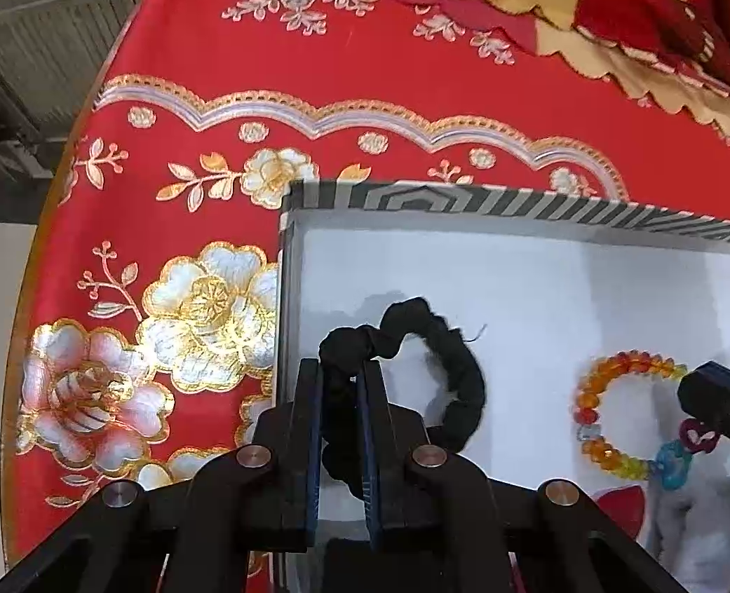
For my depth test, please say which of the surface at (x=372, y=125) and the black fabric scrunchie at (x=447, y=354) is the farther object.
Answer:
surface at (x=372, y=125)
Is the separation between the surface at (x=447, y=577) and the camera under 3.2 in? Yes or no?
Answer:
Yes
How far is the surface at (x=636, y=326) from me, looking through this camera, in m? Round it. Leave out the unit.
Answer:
0.17
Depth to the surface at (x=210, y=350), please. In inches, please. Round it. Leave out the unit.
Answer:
6
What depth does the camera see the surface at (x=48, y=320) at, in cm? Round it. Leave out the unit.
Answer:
13
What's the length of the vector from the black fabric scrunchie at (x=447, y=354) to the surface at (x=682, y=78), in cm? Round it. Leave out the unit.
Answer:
29
